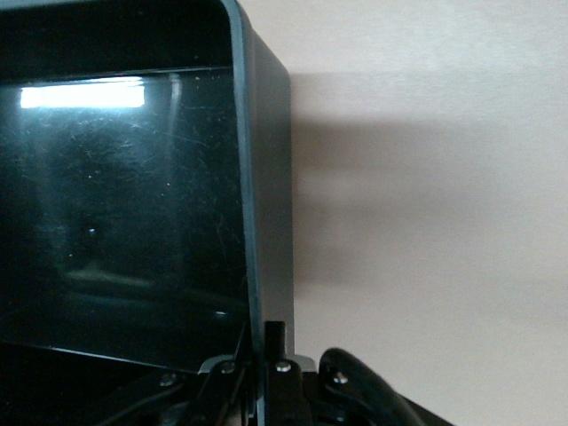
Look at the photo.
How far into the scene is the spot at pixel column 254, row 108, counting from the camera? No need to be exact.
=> Around 0.11 m
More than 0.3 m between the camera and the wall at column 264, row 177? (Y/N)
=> N
